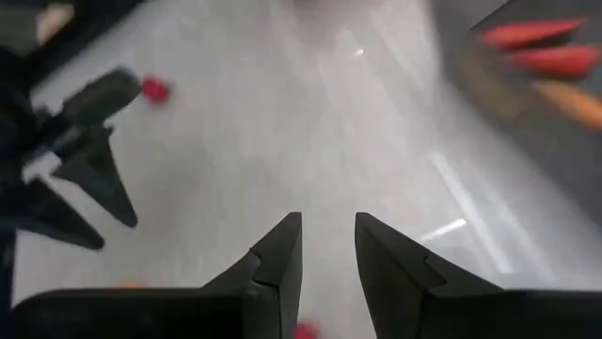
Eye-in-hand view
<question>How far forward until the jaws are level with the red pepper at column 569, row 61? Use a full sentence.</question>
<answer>Looking down the gripper's axis, the fingertips are behind the red pepper at column 569, row 61 by 4 in.</answer>
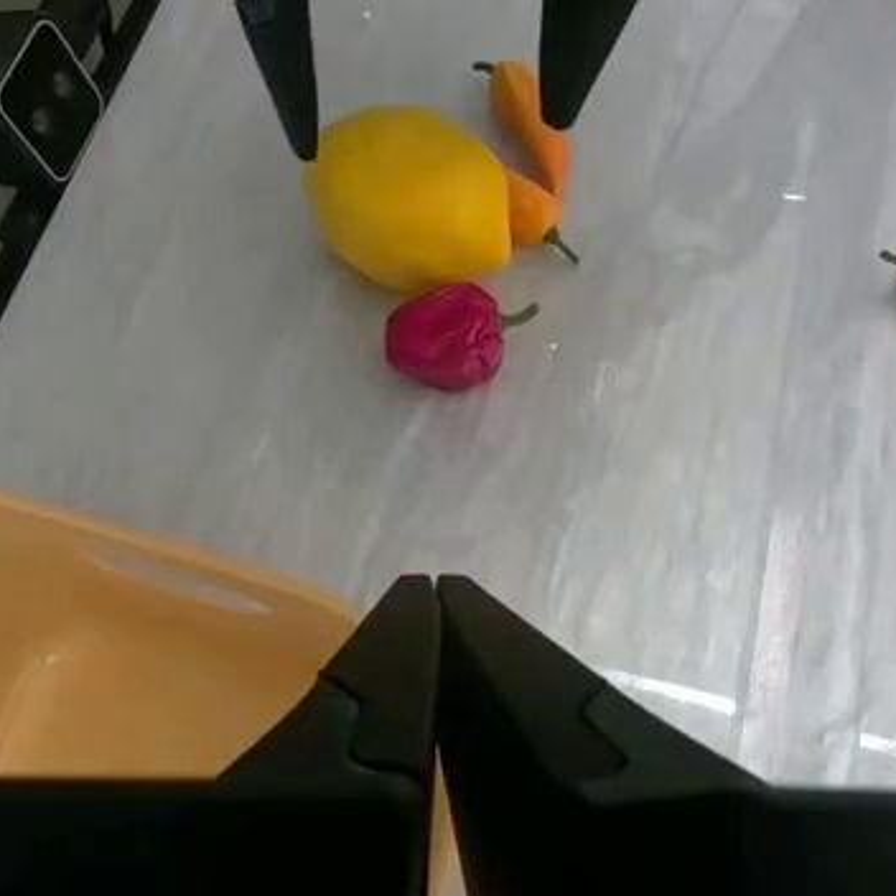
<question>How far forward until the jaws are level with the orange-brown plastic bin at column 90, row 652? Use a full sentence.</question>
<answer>Looking down the gripper's axis, the fingertips are behind the orange-brown plastic bin at column 90, row 652 by 4 in.</answer>
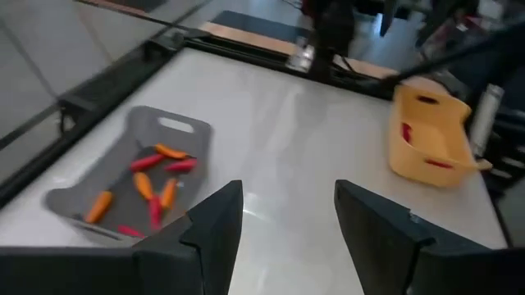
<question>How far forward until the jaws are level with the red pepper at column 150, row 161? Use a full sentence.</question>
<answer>Looking down the gripper's axis, the fingertips are behind the red pepper at column 150, row 161 by 12 in.</answer>
